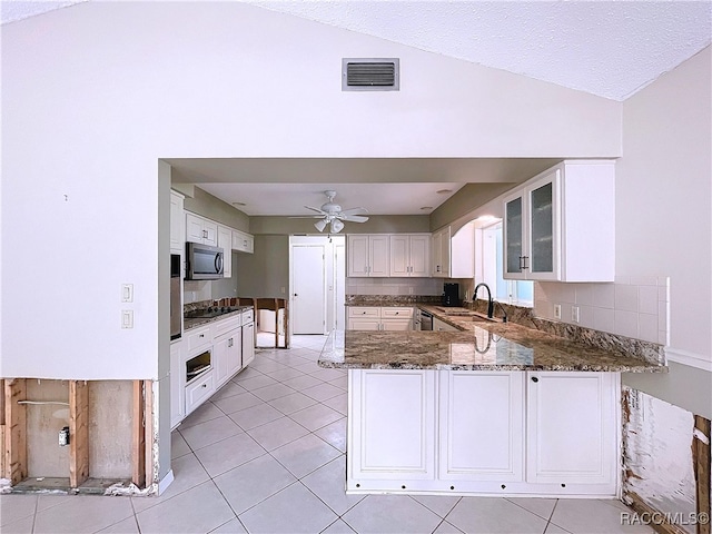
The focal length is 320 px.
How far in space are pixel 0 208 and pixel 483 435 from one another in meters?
3.29

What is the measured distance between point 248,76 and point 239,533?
2583 mm

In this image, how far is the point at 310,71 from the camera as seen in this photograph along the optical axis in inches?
75.4

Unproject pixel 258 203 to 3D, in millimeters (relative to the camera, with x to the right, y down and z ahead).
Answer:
(-1411, -927, 4566)

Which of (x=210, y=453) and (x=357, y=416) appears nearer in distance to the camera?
(x=357, y=416)

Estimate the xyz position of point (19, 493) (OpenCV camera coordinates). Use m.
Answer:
(-2.07, 1.39, 1.94)

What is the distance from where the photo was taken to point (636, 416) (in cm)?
184

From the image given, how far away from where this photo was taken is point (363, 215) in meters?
5.48

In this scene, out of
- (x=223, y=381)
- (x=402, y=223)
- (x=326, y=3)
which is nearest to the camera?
(x=326, y=3)

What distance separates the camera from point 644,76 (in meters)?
1.71

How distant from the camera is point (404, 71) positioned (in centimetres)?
192

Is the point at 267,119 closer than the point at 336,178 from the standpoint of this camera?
Yes

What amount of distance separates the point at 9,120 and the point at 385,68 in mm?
2323

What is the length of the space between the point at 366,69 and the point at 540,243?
165 cm

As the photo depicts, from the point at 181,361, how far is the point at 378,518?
6.67ft

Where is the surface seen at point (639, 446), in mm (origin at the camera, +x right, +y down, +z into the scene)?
(1643, 1043, 1828)

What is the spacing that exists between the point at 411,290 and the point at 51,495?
478 cm

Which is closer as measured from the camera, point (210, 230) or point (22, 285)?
point (22, 285)

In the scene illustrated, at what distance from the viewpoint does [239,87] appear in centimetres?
192

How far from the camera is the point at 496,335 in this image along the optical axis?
249cm

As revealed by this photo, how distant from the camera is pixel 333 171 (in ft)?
7.21

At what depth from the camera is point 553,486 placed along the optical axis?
1.93m

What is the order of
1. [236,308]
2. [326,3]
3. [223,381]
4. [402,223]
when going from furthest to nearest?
[402,223] → [236,308] → [223,381] → [326,3]
